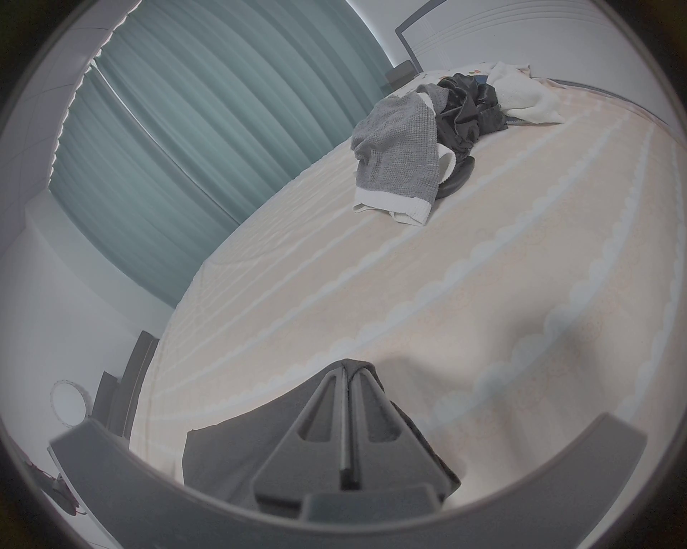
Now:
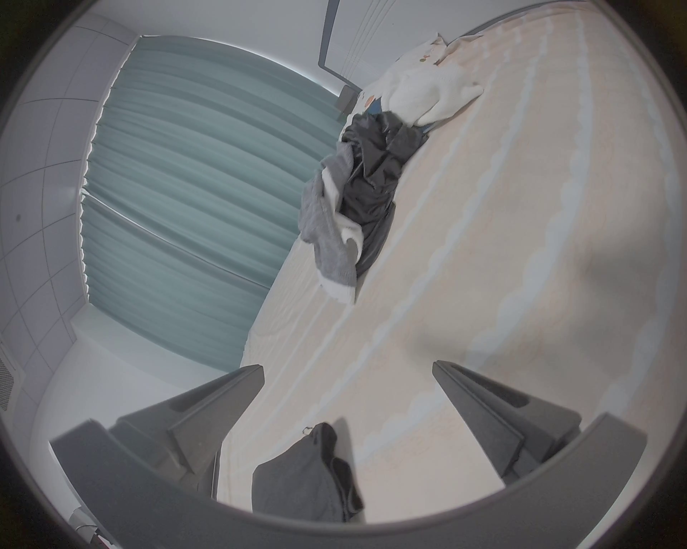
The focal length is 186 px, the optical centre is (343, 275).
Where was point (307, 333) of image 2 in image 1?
[323, 254]
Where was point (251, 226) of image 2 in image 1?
[247, 151]
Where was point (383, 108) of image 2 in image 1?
[488, 83]
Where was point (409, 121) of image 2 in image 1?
[503, 106]
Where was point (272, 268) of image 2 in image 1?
[252, 205]
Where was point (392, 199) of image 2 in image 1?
[469, 154]
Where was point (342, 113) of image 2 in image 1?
[389, 84]
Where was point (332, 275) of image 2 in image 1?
[400, 188]
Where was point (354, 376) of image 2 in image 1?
[441, 296]
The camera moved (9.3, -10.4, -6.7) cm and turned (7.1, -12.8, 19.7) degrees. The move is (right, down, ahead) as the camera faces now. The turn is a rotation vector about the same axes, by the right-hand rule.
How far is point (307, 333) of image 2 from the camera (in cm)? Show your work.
Same point in image 1: (323, 254)
Lens distortion: small
With the camera's turn undone = (323, 254) rotated by (-7.1, 12.8, -19.7) degrees = (362, 278)
Disparity in x = 362 - 307 = 55 px
Pixels from centre = 362 - 343 = 19 px
Depth = (focal length · move right - pixels from centre · move ahead) / disparity = (186 · 9.3 - 19 · (-6.7)) / 55 = (1729.8 - (-127.3)) / 55 = 1857.1 / 55 = 33.8 cm
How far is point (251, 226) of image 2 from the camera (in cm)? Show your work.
Same point in image 1: (247, 151)
Lens distortion: too large to triangulate
Depth ≈ 141.5 cm
